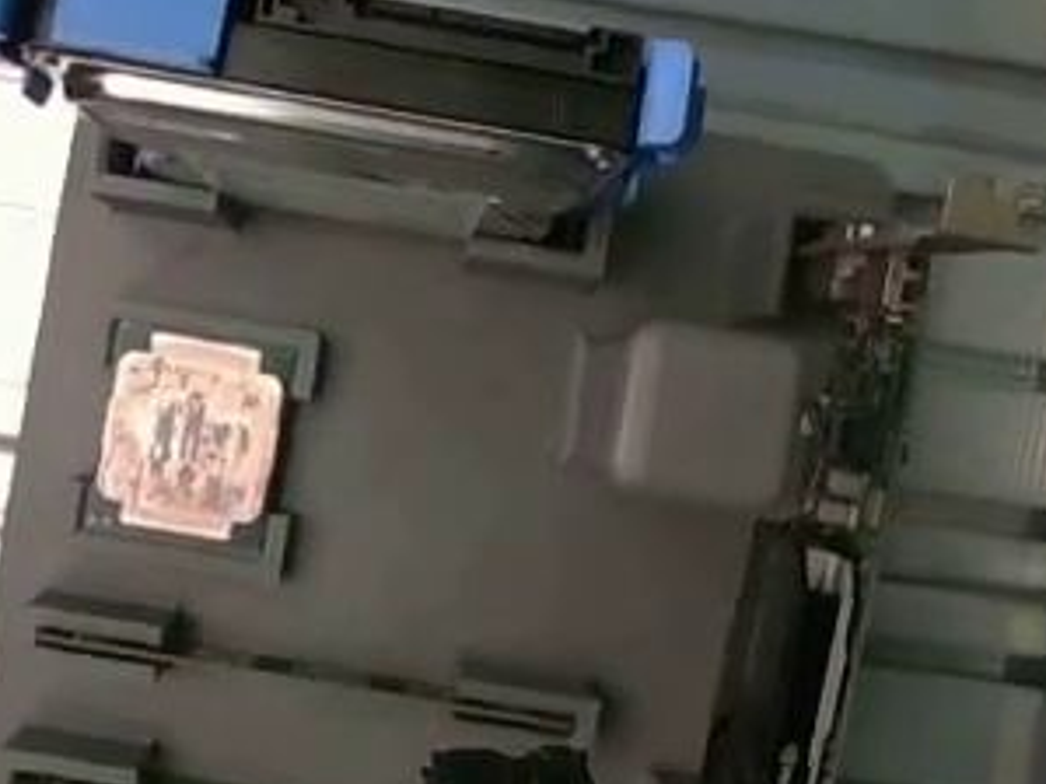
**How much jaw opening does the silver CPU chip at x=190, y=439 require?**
4.2cm

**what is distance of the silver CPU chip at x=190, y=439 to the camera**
34.9cm

